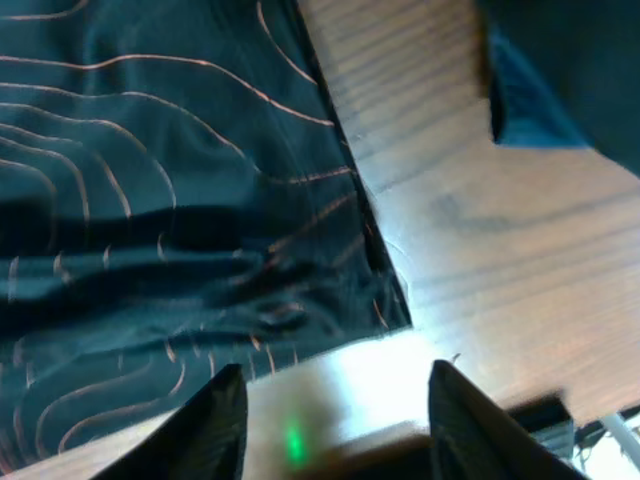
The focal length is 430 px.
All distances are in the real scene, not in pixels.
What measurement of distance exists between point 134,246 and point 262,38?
3.78 inches

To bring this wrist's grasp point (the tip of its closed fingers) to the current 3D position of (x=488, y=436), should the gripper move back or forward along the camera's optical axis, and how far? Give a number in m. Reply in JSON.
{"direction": "back", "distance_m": 0.033}

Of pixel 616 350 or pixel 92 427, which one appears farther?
pixel 616 350

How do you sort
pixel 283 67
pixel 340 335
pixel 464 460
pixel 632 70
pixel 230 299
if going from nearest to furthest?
pixel 464 460
pixel 632 70
pixel 283 67
pixel 230 299
pixel 340 335

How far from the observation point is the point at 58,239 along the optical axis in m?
0.171

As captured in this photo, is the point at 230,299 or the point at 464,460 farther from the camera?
the point at 230,299

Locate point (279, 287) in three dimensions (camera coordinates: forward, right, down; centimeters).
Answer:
(20.1, -1.9, 2.2)

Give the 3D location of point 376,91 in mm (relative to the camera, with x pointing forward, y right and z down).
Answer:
(156, 21, -54)

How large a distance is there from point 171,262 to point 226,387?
11.3 centimetres

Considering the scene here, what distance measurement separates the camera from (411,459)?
315 millimetres

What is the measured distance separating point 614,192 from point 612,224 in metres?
0.021

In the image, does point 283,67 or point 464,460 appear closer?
point 464,460

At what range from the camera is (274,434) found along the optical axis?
27.4 centimetres

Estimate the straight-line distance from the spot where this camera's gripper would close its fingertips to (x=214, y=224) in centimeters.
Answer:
10.3

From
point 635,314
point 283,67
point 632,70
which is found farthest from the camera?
point 635,314

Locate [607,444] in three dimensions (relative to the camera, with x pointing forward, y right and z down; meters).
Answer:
(2.235, 1.532, 1.091)

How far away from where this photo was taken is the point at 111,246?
176mm

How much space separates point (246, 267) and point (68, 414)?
13.4cm

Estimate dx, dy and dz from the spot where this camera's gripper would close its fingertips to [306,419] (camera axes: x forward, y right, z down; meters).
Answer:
(0.175, -0.012, 0.077)

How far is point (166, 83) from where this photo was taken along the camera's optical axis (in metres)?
0.144

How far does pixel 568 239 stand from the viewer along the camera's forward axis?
214mm

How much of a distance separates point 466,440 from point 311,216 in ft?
0.415

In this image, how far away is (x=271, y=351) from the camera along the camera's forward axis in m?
0.226

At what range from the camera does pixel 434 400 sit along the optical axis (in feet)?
0.278

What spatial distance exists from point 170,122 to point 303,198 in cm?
5.7

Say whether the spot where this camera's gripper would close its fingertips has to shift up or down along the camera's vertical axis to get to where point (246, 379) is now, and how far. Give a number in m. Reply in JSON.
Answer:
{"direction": "down", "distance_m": 0.041}

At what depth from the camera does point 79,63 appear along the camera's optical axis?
5.37 inches
